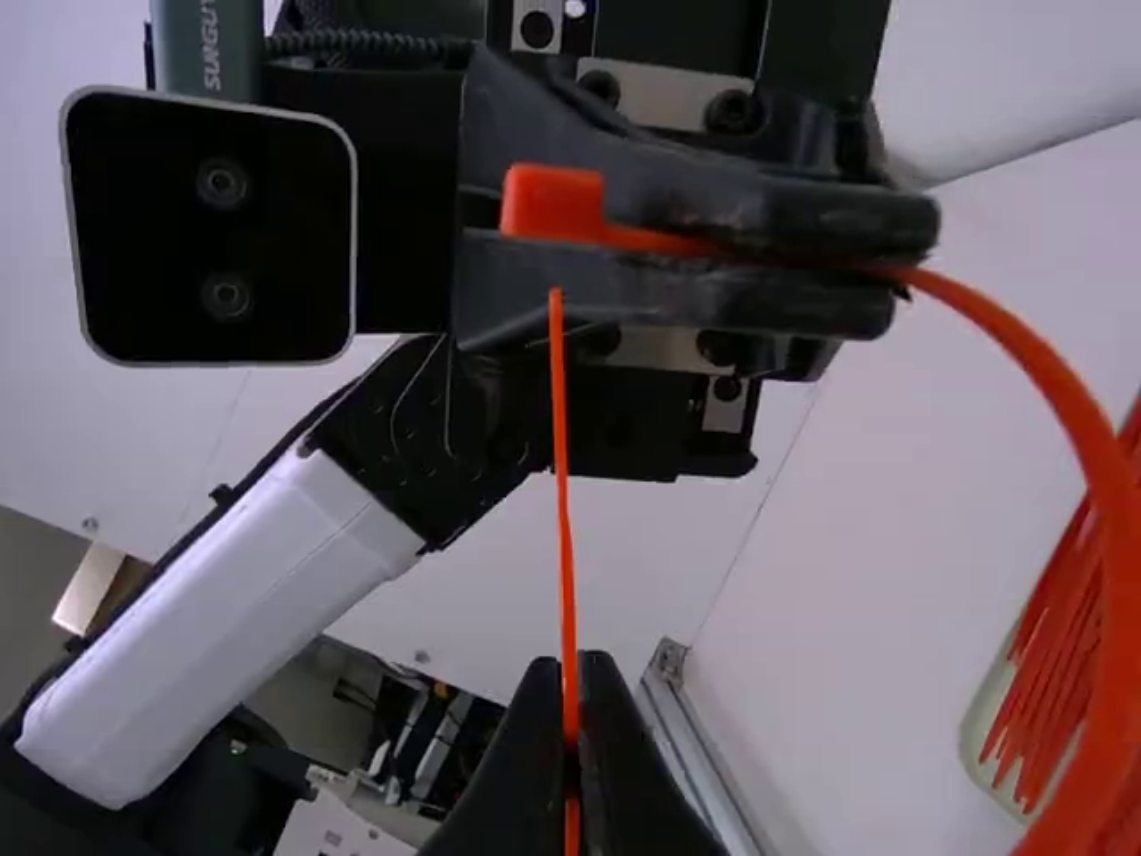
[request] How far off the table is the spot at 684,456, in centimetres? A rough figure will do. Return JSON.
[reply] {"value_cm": 34}
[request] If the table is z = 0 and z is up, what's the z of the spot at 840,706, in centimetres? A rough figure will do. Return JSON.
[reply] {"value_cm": 0}
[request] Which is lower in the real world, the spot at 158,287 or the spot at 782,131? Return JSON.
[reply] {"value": "spot at 782,131"}
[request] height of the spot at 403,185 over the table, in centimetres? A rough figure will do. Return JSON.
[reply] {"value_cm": 42}
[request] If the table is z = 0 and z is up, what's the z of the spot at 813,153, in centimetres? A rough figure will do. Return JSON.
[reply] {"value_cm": 36}
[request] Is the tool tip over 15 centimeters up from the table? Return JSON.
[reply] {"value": true}
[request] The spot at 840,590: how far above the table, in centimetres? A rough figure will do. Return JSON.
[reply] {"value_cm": 0}
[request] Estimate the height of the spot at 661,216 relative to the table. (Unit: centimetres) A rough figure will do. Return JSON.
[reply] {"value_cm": 38}
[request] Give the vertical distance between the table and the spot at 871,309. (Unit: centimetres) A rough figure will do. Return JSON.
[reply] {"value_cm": 37}
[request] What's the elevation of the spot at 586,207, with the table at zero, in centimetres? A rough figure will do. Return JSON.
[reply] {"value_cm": 39}
